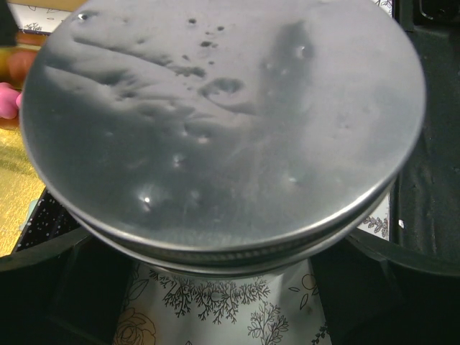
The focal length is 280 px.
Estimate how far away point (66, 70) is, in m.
0.061
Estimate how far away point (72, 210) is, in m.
0.049
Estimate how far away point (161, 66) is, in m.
0.063
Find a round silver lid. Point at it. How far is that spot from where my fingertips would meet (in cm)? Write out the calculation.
Where the fingertips would meet: at (221, 209), depth ≈ 14.9 cm
Round silver lid: at (192, 125), depth ≈ 5.6 cm
Ahead = object depth − fingertip depth = 5.6 − 14.9 = -9.3 cm
Right of the fingertips ≈ -0.5 cm
Down from the fingertips ≈ -2.8 cm
Straight-line distance = √(ahead² + right² + down²) = √((-9.3)² + (-0.5)² + (-2.8)²) = 9.7 cm
